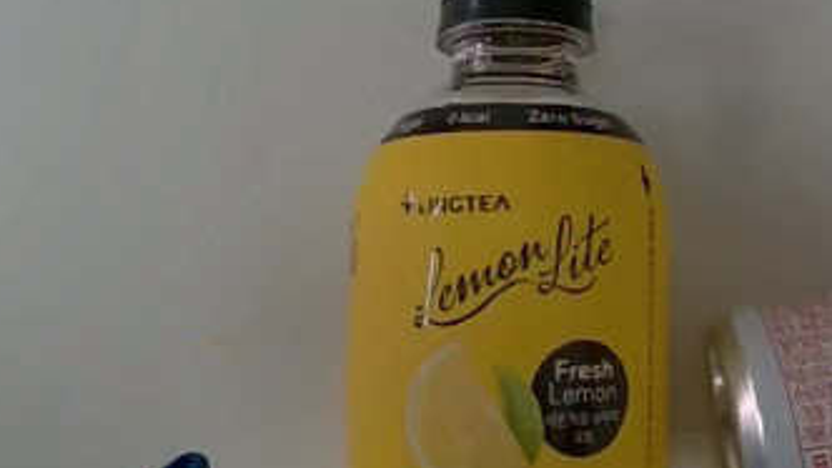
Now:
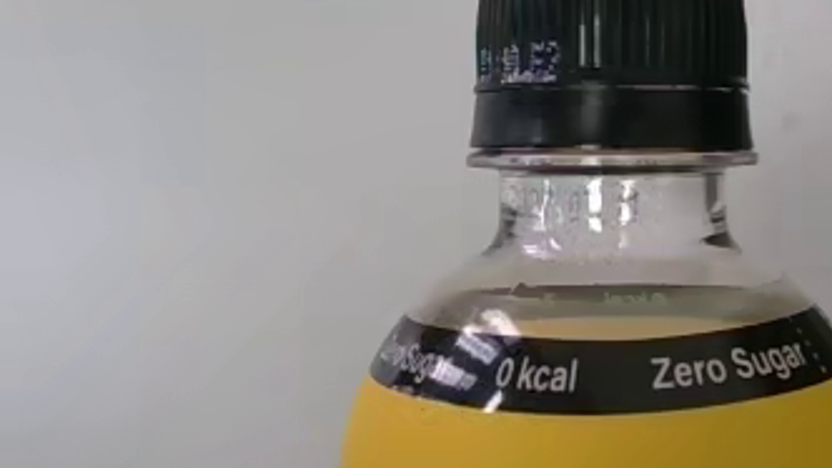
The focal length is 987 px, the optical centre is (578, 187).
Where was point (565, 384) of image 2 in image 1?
moved
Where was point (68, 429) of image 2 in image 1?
out of view
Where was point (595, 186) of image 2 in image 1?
moved
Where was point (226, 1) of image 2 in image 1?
out of view
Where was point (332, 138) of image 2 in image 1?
out of view
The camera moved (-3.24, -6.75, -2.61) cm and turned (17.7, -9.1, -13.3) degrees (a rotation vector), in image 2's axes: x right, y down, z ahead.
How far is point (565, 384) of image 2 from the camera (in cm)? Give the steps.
Match in image 1: it moved, so can't triangulate
Depth ≈ 9.5 cm
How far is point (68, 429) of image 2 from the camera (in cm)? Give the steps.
Match in image 1: out of view, so can't triangulate
Depth ≈ 30.2 cm
